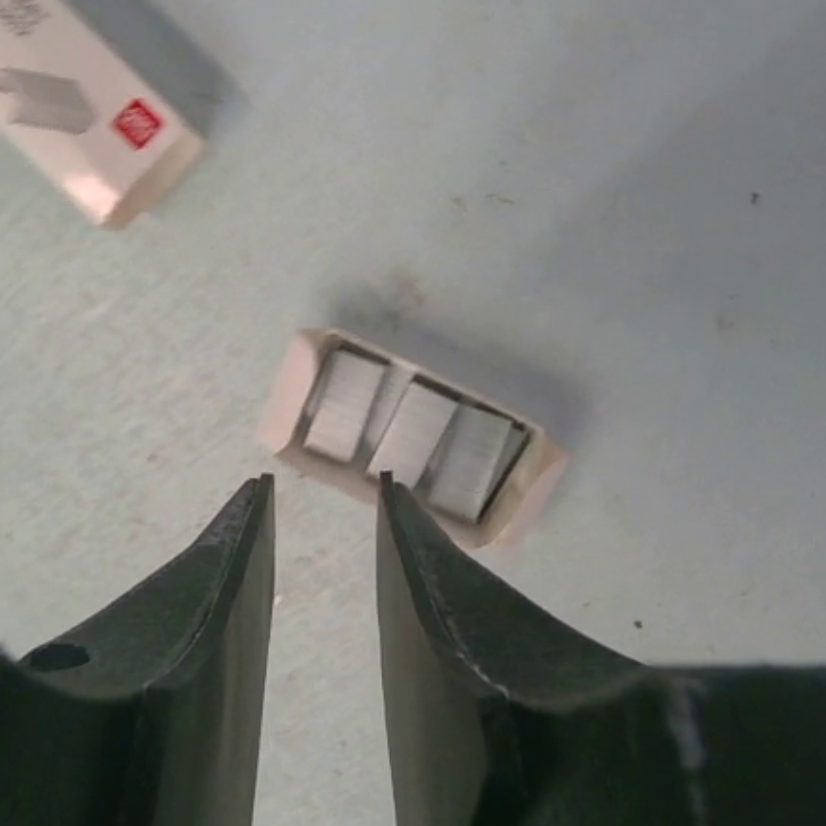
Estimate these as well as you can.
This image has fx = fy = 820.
Which way is the small cardboard staple box at (511,511) from the fingertips, left or right, and how far? Tell me briefly.
Answer: For the small cardboard staple box at (511,511): 43 millimetres right.
What's the range from the camera to the small cardboard staple box at (511,511)? Answer in a sentence.
Answer: It's roughly 189 millimetres from the lens.
